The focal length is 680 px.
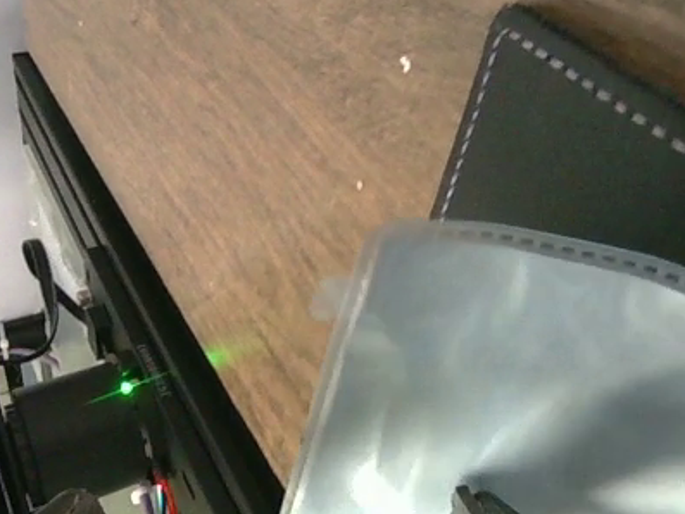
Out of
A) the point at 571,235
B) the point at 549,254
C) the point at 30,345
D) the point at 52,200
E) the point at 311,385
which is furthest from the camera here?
the point at 30,345

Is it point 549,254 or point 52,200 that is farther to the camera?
point 52,200

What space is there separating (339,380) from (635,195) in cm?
4.6

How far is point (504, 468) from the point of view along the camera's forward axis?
0.093m

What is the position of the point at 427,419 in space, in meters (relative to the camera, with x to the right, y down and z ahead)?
(0.012, 0.023, 0.094)

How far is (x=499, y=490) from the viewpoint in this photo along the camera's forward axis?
0.308 ft

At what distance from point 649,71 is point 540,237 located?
0.028 m

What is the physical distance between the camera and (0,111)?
0.504 m

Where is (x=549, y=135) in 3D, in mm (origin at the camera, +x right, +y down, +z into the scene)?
(29, -17, 100)

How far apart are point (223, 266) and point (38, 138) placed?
315 mm

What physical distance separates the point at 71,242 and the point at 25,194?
16.5 centimetres

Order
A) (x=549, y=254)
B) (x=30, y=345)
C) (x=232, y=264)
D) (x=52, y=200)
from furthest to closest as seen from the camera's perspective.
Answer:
(x=30, y=345), (x=52, y=200), (x=232, y=264), (x=549, y=254)

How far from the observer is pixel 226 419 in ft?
0.908

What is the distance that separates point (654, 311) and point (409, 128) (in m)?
0.064

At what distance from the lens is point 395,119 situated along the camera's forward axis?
132 mm

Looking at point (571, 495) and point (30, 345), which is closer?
point (571, 495)

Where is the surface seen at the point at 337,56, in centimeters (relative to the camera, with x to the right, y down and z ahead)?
(-0.1, -4.2, 14.3)

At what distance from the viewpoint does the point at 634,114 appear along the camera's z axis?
88mm

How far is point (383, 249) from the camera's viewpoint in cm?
8.5

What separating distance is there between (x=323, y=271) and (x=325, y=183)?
23 millimetres

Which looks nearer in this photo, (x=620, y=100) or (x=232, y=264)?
(x=620, y=100)

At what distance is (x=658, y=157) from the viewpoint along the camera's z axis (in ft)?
0.284

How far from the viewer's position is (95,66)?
0.297m
